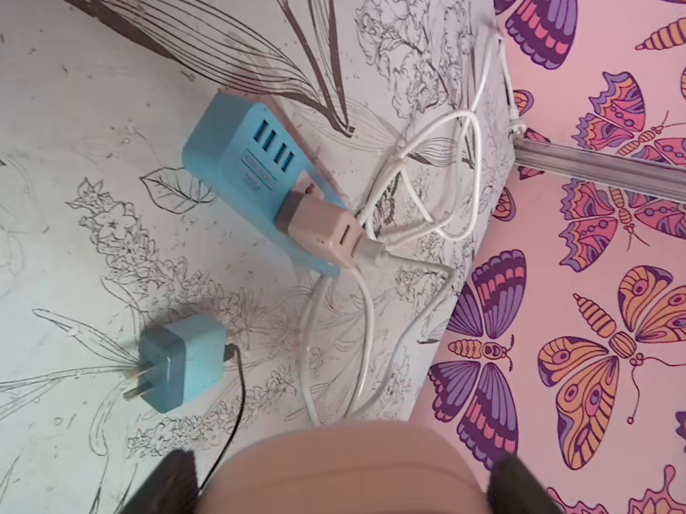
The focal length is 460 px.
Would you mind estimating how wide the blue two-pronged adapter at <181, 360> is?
about 5.1 centimeters
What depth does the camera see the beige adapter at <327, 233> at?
about 27.1 centimeters
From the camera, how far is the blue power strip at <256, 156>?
about 26.5 centimeters
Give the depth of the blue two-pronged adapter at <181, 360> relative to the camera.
about 26.3 centimeters
